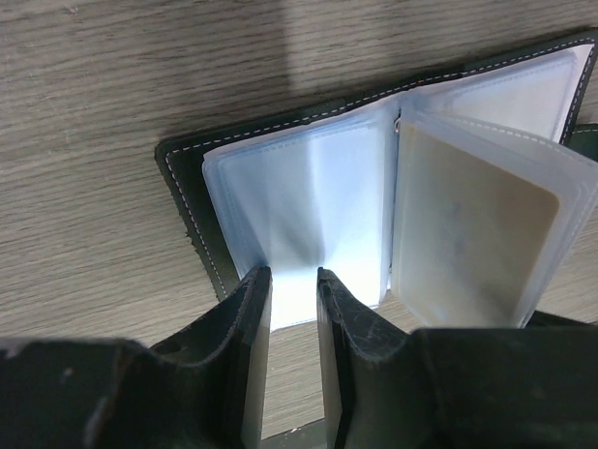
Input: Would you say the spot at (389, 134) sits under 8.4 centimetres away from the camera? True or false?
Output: false
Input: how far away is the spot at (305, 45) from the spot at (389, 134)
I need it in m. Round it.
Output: about 0.04 metres
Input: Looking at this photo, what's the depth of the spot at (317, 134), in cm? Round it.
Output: about 12 centimetres
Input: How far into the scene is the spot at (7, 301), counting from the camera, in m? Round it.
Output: about 0.13 metres
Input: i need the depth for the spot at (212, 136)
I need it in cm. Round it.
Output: about 11 centimetres
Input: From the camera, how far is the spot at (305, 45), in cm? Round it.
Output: about 11 centimetres
